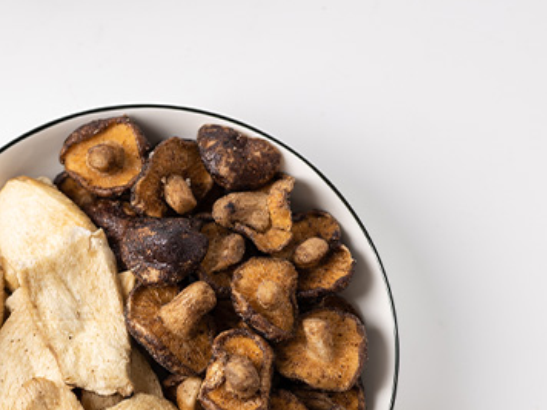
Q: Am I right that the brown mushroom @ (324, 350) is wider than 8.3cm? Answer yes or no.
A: No.
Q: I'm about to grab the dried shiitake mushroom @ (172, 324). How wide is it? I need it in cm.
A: 3.7cm.
